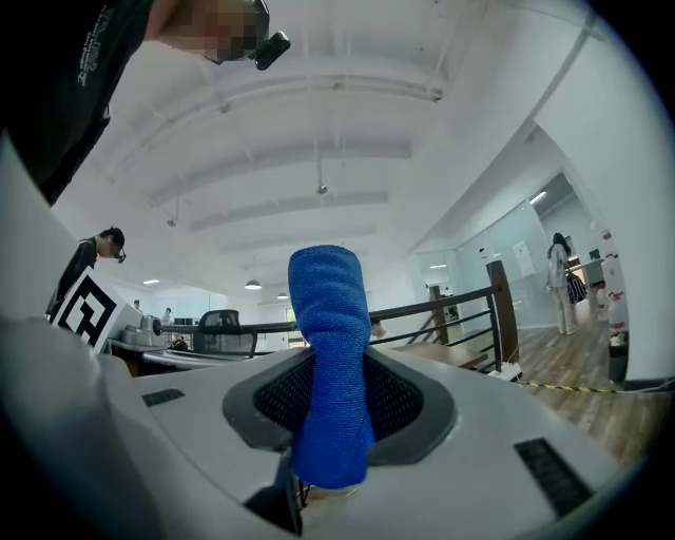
depth reading for the spot at <206, 256> ... 4.4 meters
the spot at <282, 160> range from camera ... 2.3 meters
farther from viewpoint the spot at <311, 230> vs the spot at <425, 314> ... The spot at <311, 230>
estimated depth of the spot at <457, 261> ... 3.9 meters
excess range of the spot at <381, 210> relative to the spot at <405, 189> ... 1.2 meters
the spot at <425, 314> / the spot at <282, 160> distance ... 3.8 meters
spatial distance the spot at <206, 256> to the spot at <311, 230> ... 3.7 meters
distance the spot at <381, 210> to the spot at <405, 189> ... 1.2 meters
